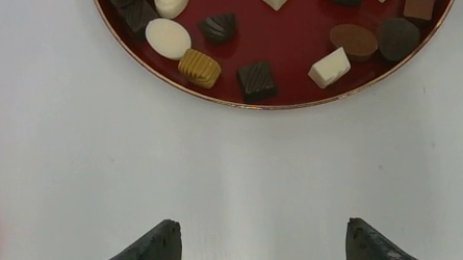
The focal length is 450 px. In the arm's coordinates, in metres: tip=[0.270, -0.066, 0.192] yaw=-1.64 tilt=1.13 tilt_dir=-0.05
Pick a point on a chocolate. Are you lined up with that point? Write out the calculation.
Chocolate: pixel (216, 27)
Where the gripper would land if lowered vertically: (278, 258)
Gap right in the picture ≈ -0.043 m
Gap up in the picture ≈ 0.168 m
Picture right, in the arm's axes = (cos(yaw), sin(yaw)) = (cos(-1.64), sin(-1.64)) = (-0.069, -0.998)
Picture up, in the arm's axes = (-sin(yaw), cos(yaw)) = (0.998, -0.069)
Move = gap right × picture right + gap up × picture up = -0.043 × (-0.069, -0.998) + 0.168 × (0.998, -0.069) = (0.171, 0.031) m
New position = tip + move = (0.270, -0.066) + (0.171, 0.031) = (0.441, -0.035) m
Length of the move = √(0.171² + 0.031²) = 0.174 m
Lined up (within 0.02 m)? 0.174 ≥ 0.02, so no
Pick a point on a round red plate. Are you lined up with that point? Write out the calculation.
Round red plate: pixel (281, 37)
Where the gripper would land if lowered vertically: (278, 258)
Gap right in the picture ≈ 0.005 m
Gap up in the picture ≈ 0.171 m
Picture right, in the arm's axes = (cos(yaw), sin(yaw)) = (cos(-1.64), sin(-1.64)) = (-0.069, -0.998)
Picture up, in the arm's axes = (-sin(yaw), cos(yaw)) = (0.998, -0.069)
Move = gap right × picture right + gap up × picture up = 0.005 × (-0.069, -0.998) + 0.171 × (0.998, -0.069) = (0.170, -0.017) m
New position = tip + move = (0.270, -0.066) + (0.170, -0.017) = (0.440, -0.083) m
Length of the move = √(0.170² + (-0.017)²) = 0.171 m
Lined up (within 0.02 m)? 0.171 ≥ 0.02, so no
